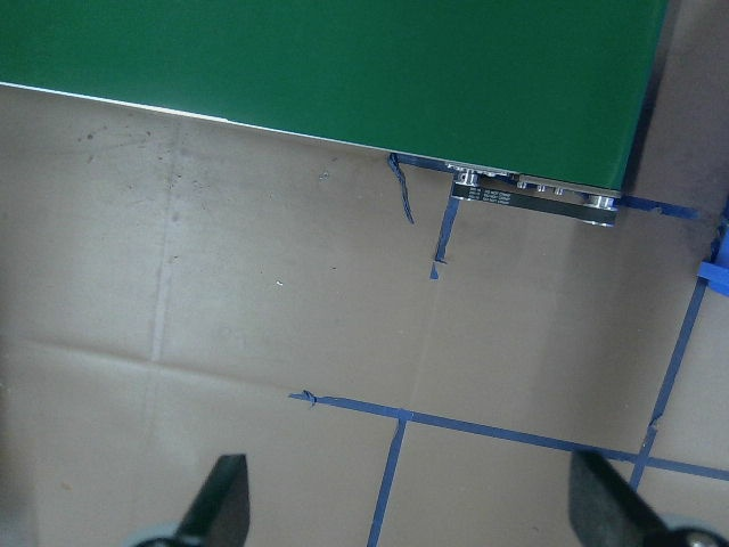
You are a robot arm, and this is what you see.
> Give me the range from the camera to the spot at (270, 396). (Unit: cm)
The spot at (270, 396) sits about 51.4 cm away.
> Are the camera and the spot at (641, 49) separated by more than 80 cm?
no
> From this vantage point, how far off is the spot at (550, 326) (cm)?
Approximately 49.2 cm.
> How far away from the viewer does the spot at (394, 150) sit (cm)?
It's about 39.7 cm away.
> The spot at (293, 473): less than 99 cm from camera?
yes
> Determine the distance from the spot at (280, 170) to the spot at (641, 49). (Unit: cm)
Somewhere around 29.8 cm.
